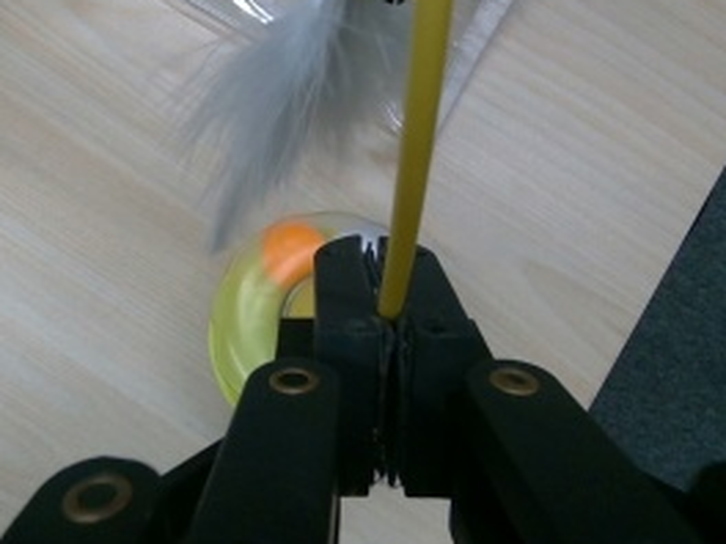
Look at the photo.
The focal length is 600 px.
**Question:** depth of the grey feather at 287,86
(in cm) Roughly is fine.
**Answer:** Roughly 27 centimetres

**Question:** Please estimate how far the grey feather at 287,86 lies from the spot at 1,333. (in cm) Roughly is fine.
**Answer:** Roughly 17 centimetres

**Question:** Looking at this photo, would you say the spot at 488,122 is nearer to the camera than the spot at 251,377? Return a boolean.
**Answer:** False

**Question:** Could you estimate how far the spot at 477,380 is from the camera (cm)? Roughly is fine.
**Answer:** Roughly 8 centimetres

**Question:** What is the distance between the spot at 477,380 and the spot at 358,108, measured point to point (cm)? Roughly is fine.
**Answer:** Roughly 22 centimetres

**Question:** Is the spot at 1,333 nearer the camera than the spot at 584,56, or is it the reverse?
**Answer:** The spot at 1,333

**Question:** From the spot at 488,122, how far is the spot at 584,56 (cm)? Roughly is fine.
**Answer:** Roughly 6 centimetres

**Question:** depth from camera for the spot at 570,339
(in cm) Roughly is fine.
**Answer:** Roughly 28 centimetres

